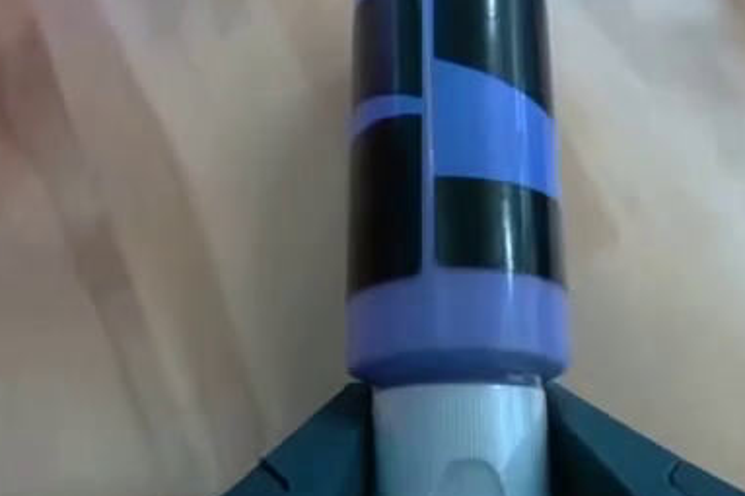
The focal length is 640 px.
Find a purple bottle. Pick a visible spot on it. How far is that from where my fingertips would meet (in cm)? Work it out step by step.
Where the fingertips would meet: at (464, 416), depth ≈ 10.9 cm
Purple bottle: at (456, 304), depth ≈ 8.1 cm
Forward = object depth − fingertip depth = 8.1 − 10.9 = -2.8 cm
Right of the fingertips ≈ -0.4 cm
Down from the fingertips ≈ -1.9 cm
Straight-line distance = √(forward² + right² + down²) = √((-2.8)² + (-0.4)² + (-1.9)²) = 3.4 cm
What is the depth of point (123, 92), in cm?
11.9
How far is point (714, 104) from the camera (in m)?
0.129
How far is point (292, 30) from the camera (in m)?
0.124
